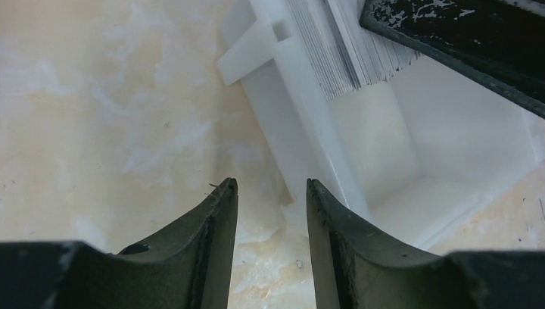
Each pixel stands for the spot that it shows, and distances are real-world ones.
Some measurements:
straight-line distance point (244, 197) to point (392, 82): 12.9 cm.
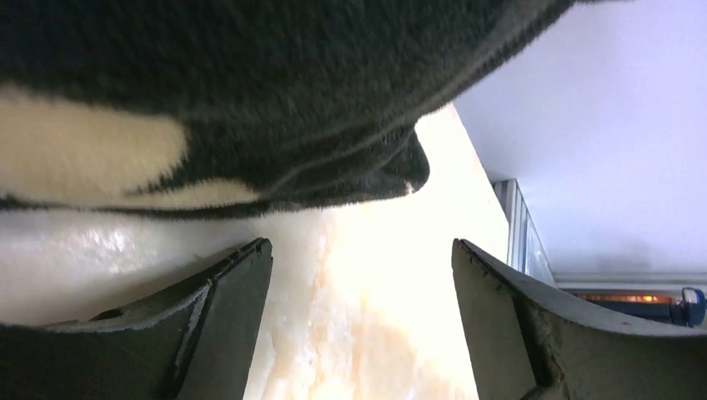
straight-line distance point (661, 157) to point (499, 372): 49.7 cm.
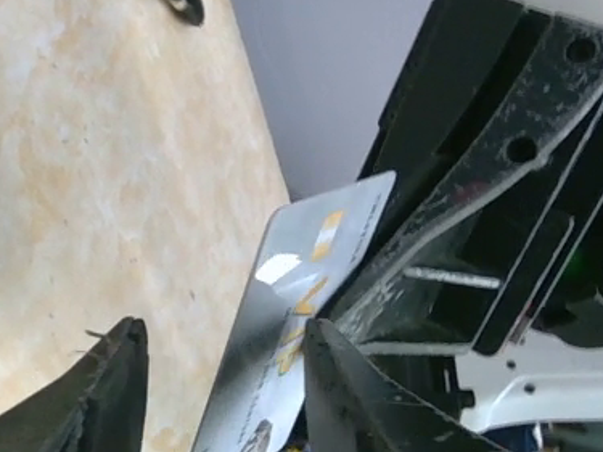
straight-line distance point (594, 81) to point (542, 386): 33.4 cm.
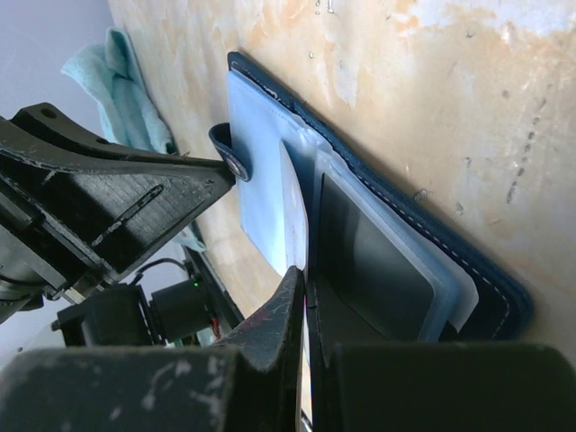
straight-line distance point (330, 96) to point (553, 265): 8.0 cm.
